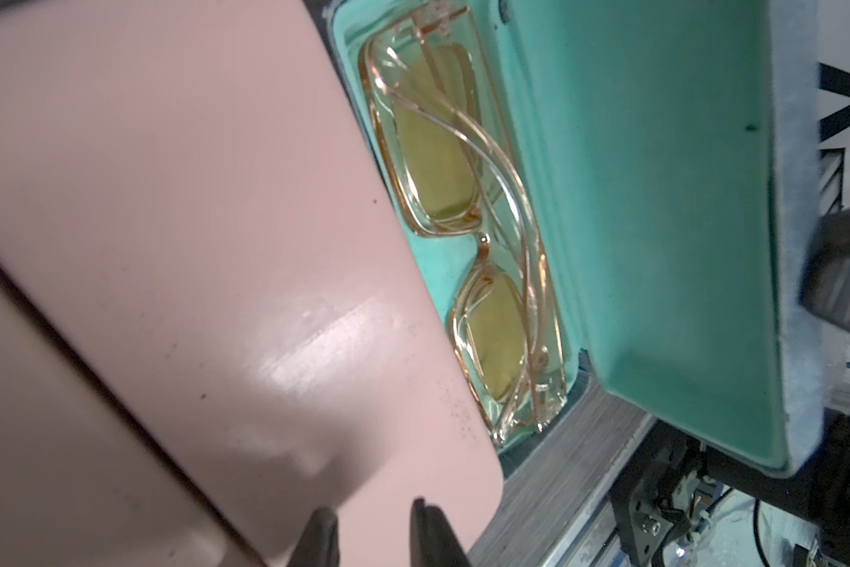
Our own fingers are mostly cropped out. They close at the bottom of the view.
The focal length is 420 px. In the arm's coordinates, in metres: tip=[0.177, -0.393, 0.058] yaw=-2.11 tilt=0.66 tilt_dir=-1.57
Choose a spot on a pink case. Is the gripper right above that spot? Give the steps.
Pink case: pixel (178, 190)
Where the gripper would land: (348, 512)
Error right in the picture ≈ -0.034 m
Error up in the picture ≈ 0.071 m
Picture right, in the arm's axes = (cos(yaw), sin(yaw)) = (cos(-2.11), sin(-2.11)) = (-0.513, -0.858)
Picture up, in the arm's axes = (-sin(yaw), cos(yaw)) = (0.858, -0.513)
Move = error right × picture right + error up × picture up = -0.034 × (-0.513, -0.858) + 0.071 × (0.858, -0.513) = (0.078, -0.007) m
Target = tip + move = (0.177, -0.393) + (0.078, -0.007) = (0.255, -0.400) m
Distance to move = √(0.078² + (-0.007)²) = 0.078 m
Lined up (within 0.02 m)? 0.078 ≥ 0.02, so no
